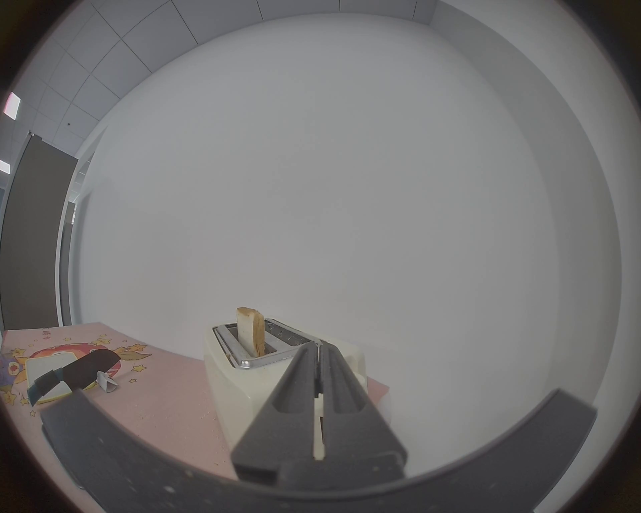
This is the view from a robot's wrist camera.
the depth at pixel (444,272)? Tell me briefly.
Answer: The scene depth at pixel (444,272) is 0.346 m.
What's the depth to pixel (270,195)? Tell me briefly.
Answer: The range from the camera to pixel (270,195) is 0.409 m.
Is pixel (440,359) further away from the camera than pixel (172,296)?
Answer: No
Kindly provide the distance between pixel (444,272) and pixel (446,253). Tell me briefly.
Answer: The estimated distance from pixel (446,253) to pixel (444,272) is 0.044 m.
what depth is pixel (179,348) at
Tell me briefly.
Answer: Along the camera's viewing axis, pixel (179,348) is 0.382 m out.
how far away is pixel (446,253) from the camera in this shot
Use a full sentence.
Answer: Relative to the camera, pixel (446,253) sits at a depth of 0.352 m.
